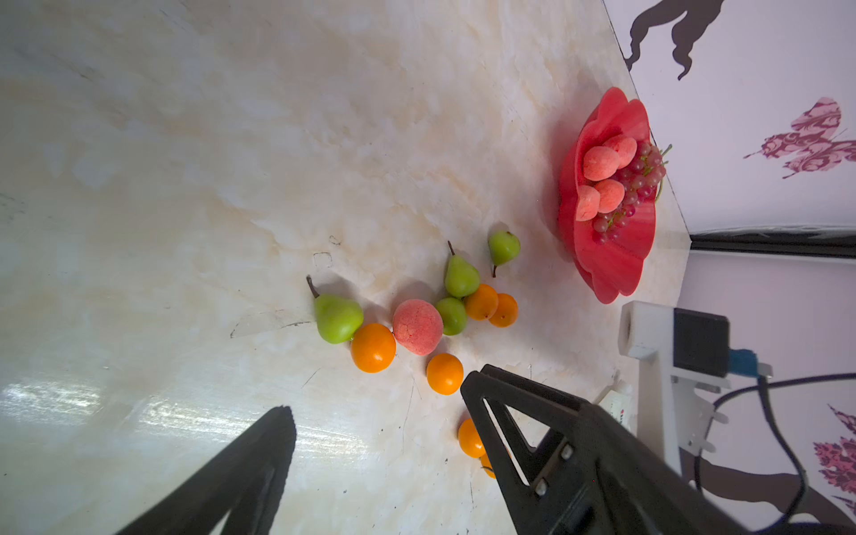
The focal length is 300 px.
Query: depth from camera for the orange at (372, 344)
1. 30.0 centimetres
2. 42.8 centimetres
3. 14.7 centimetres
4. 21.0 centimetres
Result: 4
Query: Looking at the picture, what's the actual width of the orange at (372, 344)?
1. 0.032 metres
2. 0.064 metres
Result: 1
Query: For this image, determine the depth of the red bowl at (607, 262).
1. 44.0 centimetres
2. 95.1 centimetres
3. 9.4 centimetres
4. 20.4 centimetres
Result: 1
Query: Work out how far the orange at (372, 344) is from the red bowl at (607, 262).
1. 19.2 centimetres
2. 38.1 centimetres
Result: 2
